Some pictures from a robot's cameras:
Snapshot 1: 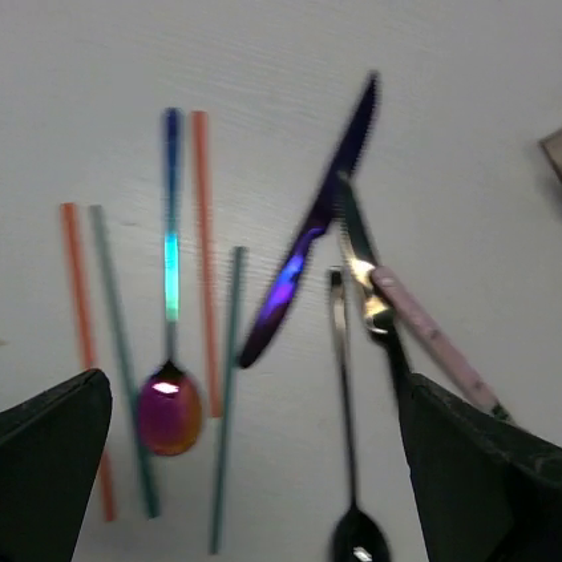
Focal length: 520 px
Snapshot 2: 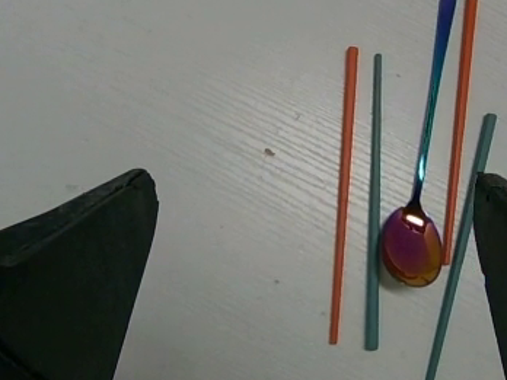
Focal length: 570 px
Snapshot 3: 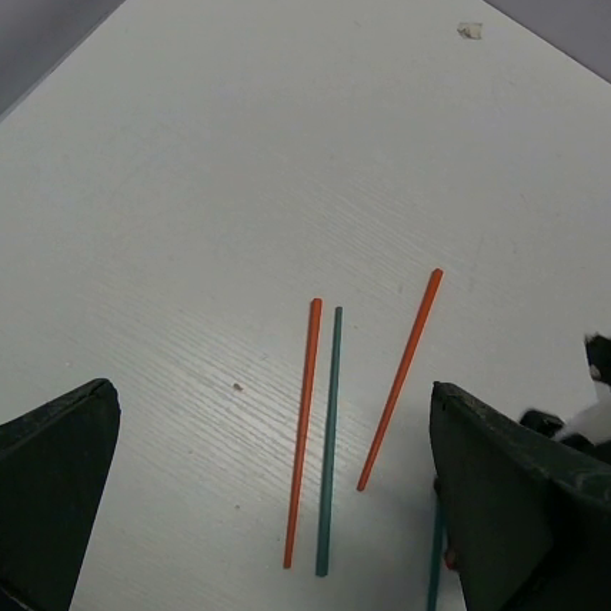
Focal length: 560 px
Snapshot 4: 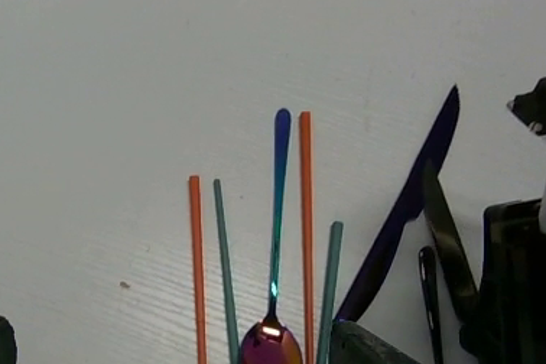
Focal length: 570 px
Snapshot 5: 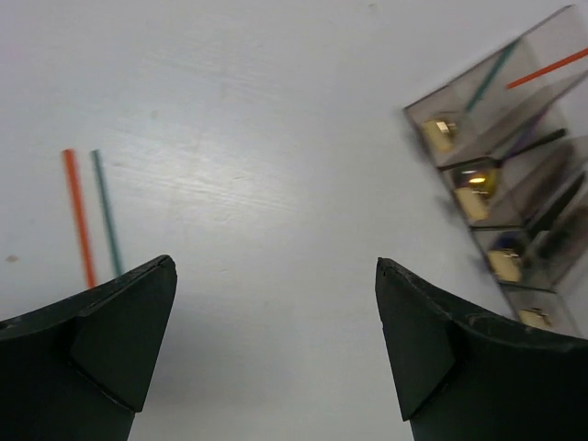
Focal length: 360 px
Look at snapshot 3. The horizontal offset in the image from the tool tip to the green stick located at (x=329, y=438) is 3.1 centimetres right.
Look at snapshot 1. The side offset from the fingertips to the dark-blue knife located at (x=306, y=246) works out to 2.6 centimetres right.
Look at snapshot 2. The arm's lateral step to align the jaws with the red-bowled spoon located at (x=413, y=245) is 5.2 centimetres right.
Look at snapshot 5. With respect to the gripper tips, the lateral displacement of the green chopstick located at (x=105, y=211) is 14.0 centimetres left.
